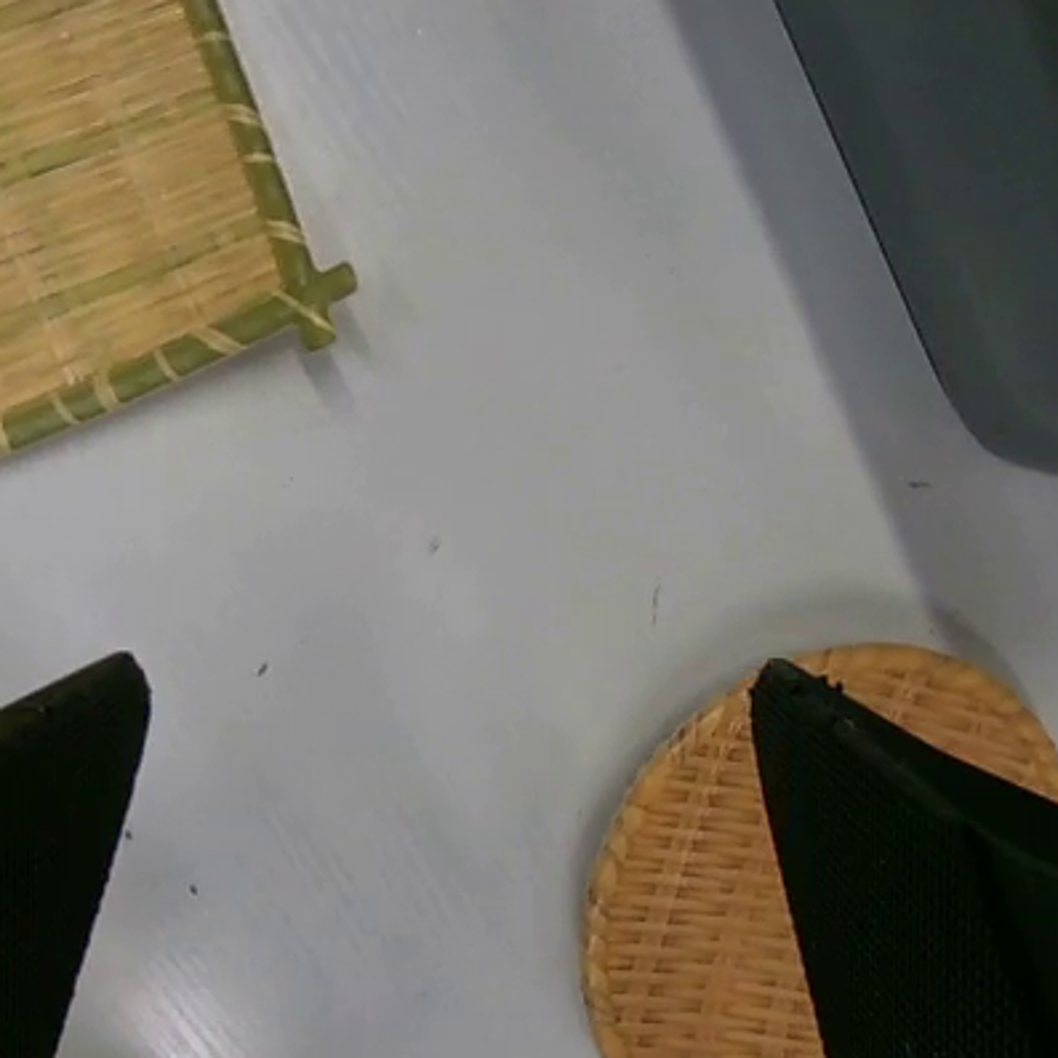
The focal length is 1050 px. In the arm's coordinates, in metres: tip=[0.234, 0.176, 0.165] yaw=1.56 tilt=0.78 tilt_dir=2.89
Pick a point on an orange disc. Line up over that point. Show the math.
Orange disc: at (728, 936)
Going straight down, the gripper lands at: (344, 547)
Error right in the image ≈ 0.118 m
Error up in the image ≈ -0.126 m
Image right, in the arm's axes = (cos(yaw), sin(yaw)) = (cos(1.56), sin(1.56)) = (0.011, 1.000)
Image up, in the arm's axes = (-sin(yaw), cos(yaw)) = (-1.000, 0.011)
Move = error right * image right + error up * image up = 0.118 * (0.011, 1.000) + (-0.126) * (-1.000, 0.011) = (0.127, 0.117) m
Target = tip + move = (0.234, 0.176) + (0.127, 0.117) = (0.361, 0.293) m
Distance to move = sqrt(0.127^2 + 0.117^2) = 0.173 m
Lined up already (within 0.02 m)? 0.173 >= 0.02, so no
